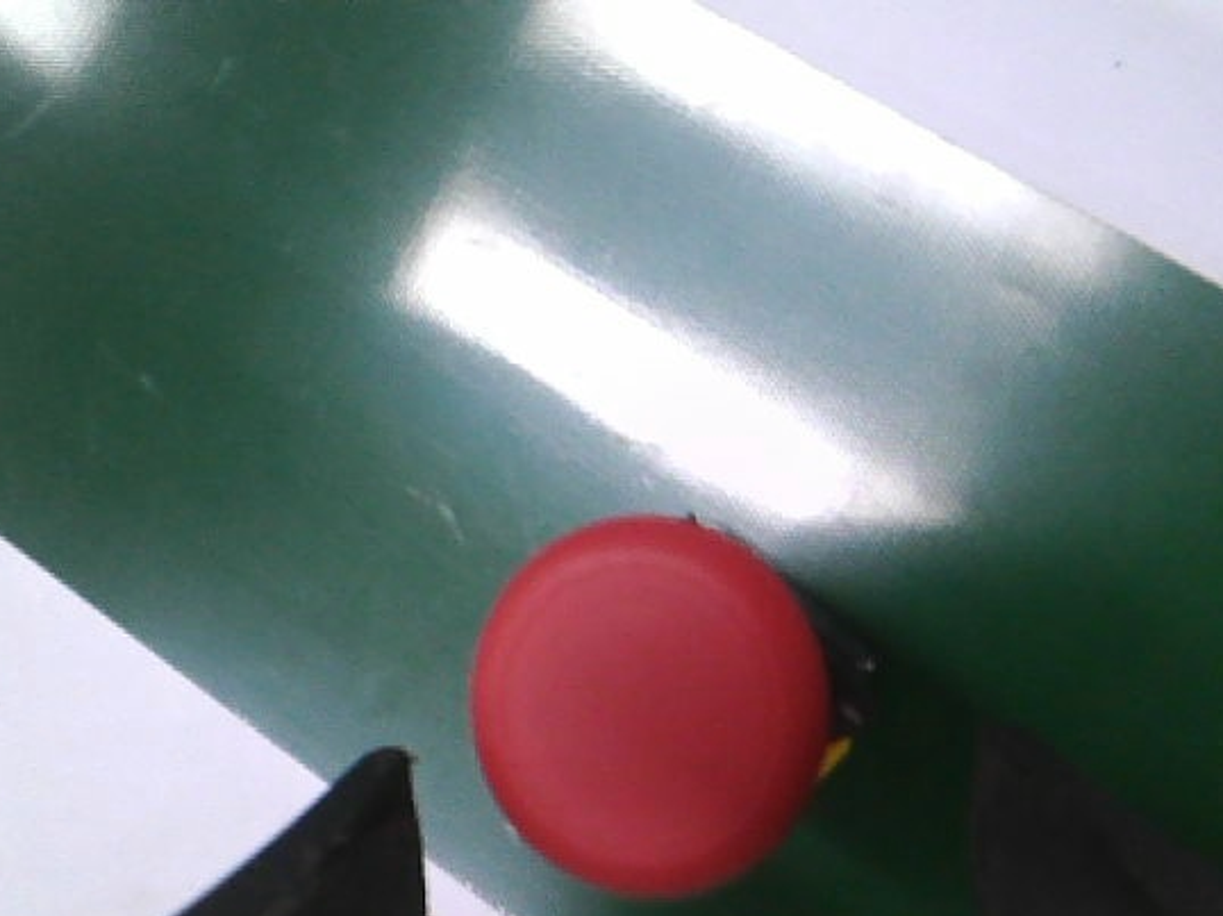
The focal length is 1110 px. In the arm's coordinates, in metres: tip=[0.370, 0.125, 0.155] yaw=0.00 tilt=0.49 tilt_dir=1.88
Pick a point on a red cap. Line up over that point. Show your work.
Red cap: pixel (653, 705)
Where the gripper would land: (705, 823)
Gap right in the picture ≈ -0.005 m
Gap up in the picture ≈ 0.013 m
Picture right, in the arm's axes = (cos(yaw), sin(yaw)) = (cos(0.00), sin(0.00)) = (1.000, 0.000)
Picture up, in the arm's axes = (-sin(yaw), cos(yaw)) = (0.000, 1.000)
Move = gap right × picture right + gap up × picture up = -0.005 × (1.000, 0.000) + 0.013 × (0.000, 1.000) = (-0.005, 0.013) m
New position = tip + move = (0.370, 0.125) + (-0.005, 0.013) = (0.365, 0.138) m
Distance to move = √((-0.005)² + 0.013²) = 0.014 m
Lined up already (within 0.02 m)? 0.014 < 0.02, so yes
